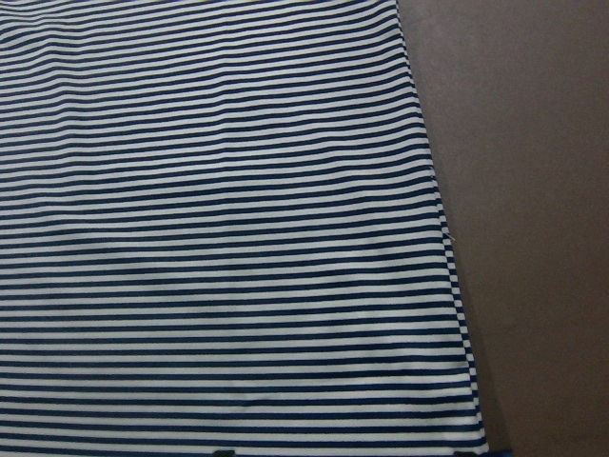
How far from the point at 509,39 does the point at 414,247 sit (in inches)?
5.30

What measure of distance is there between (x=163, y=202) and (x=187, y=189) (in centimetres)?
1.7

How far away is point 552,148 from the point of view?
0.23m

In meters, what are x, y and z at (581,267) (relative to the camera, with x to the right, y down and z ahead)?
(0.136, 0.020, 0.216)

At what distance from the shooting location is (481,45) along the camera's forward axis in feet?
0.83

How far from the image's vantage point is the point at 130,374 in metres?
0.24

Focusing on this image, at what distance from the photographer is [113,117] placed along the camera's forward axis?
0.29 metres

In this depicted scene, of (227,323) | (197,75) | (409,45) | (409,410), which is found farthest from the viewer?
(197,75)

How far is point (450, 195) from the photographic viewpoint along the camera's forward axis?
23.6cm

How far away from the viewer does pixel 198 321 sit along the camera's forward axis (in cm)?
24.1

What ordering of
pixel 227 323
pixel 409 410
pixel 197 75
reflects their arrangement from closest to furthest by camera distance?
pixel 409 410
pixel 227 323
pixel 197 75

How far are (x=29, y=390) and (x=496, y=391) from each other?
250 mm

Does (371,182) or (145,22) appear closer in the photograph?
(371,182)

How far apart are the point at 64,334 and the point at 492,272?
238mm

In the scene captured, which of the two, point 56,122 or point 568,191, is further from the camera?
point 56,122

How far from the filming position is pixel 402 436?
0.21 metres

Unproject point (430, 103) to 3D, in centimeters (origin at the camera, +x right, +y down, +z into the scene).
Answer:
(7.1, -7.0, 25.0)

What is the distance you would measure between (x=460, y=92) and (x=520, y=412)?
169mm

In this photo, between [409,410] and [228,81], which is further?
[228,81]

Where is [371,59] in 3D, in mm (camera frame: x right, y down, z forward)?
(39, -100, 264)

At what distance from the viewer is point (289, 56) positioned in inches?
10.90

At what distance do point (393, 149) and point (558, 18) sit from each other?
0.401ft

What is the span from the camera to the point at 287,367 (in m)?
0.23
